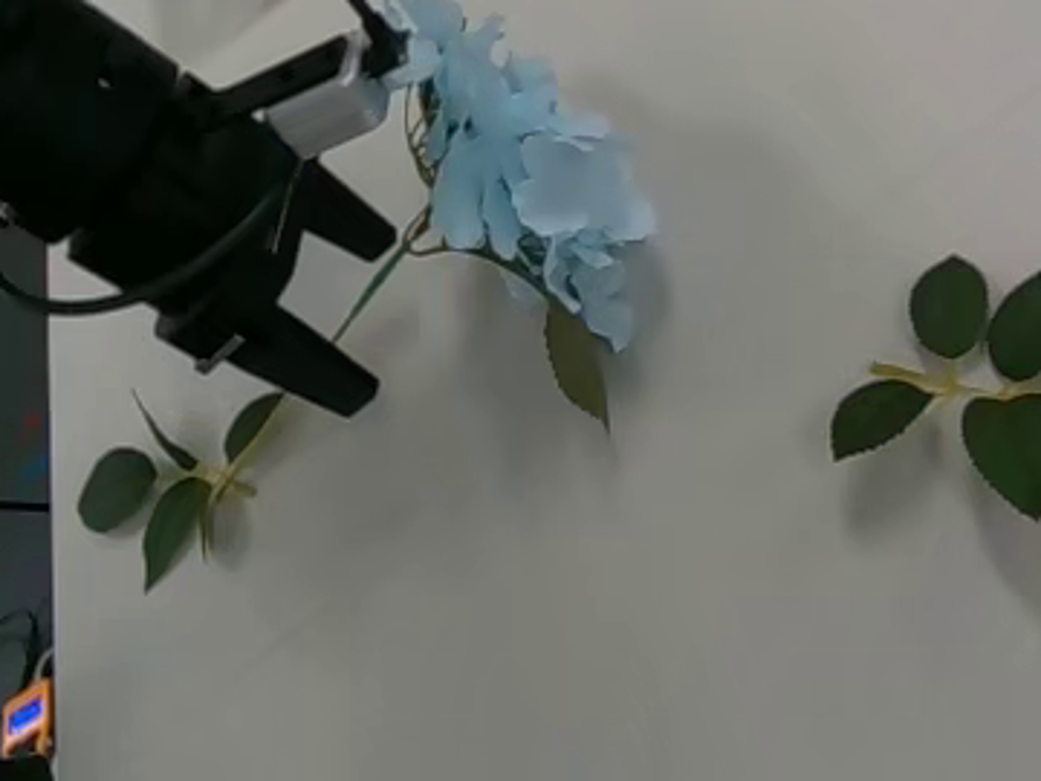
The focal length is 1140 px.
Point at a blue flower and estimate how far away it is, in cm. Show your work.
Location: (501, 157)
Opposite edges: (447, 240), (565, 105)
Apparent size = √((565 - 447)² + (240 - 105)²) = 179 px
Actual size ≈ 7.3 cm
Depth = focal length · actual size / apparent size = 1140 · 7.3 / 179 = 46.5 cm
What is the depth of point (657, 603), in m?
0.418
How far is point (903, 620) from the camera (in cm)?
36.8
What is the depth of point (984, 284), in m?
0.405
